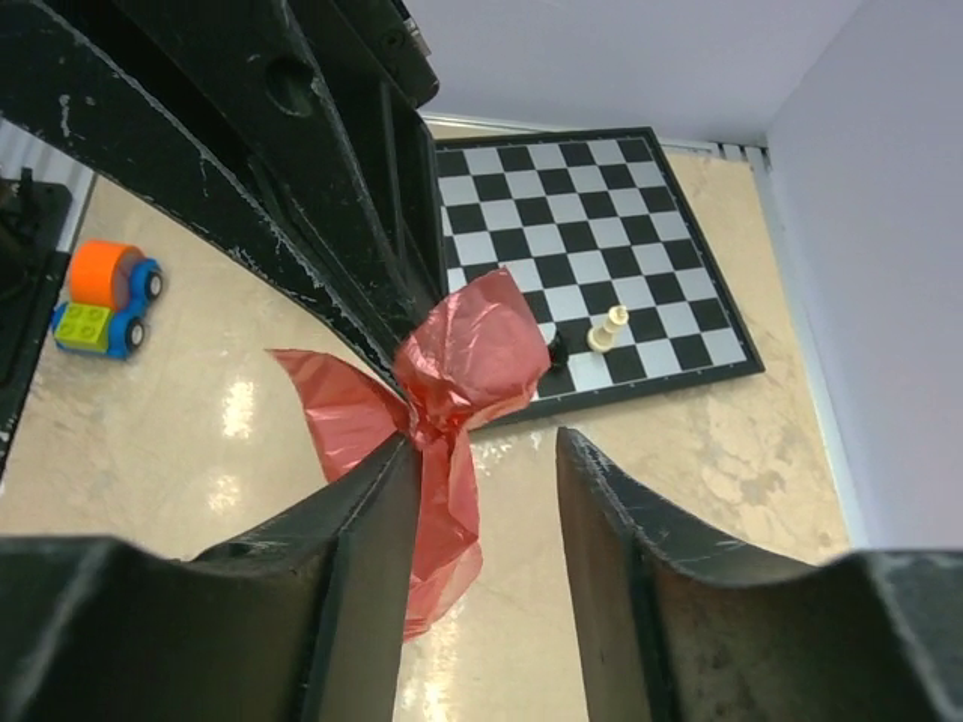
Q: Need depth of the red trash bag from the camera. Give it in inches.
A: 4.9 inches
Q: teleop here, will the yellow-green block fit between the pads at 3 inches open? Return a boolean.
A: true
Q: How far away does the yellow-green block sit from the point where this was shot? Give it in inches.
A: 18.2 inches
